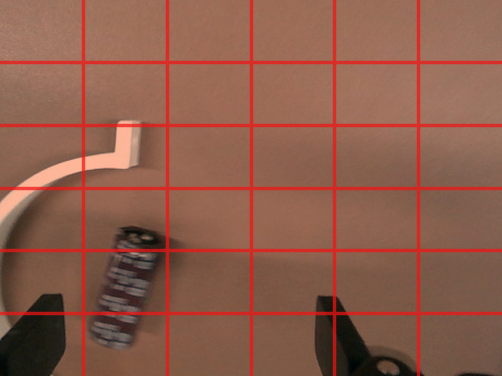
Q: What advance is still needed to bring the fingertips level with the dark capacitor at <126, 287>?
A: 63 millimeters
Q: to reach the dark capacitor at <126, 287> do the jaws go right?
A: no
